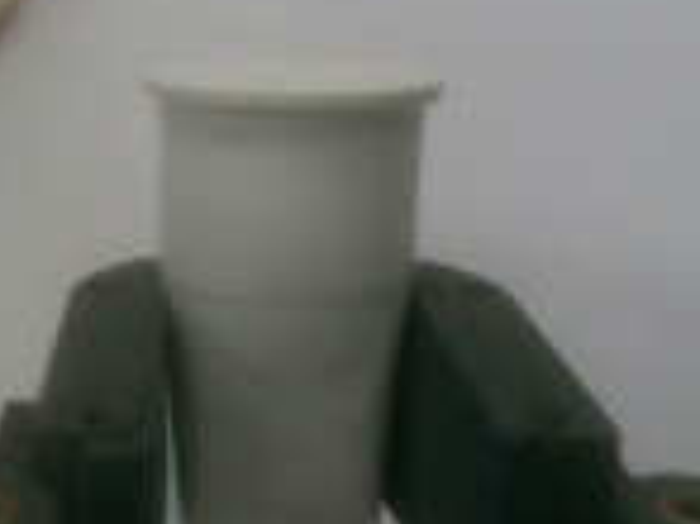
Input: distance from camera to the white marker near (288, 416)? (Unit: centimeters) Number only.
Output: 8.0
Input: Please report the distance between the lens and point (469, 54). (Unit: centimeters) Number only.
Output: 27.7
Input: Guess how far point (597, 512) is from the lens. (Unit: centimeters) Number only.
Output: 7.3
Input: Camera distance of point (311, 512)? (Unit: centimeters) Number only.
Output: 8.2
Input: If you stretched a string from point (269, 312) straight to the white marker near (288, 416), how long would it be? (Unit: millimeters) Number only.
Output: 9
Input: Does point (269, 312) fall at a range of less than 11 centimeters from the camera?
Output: Yes
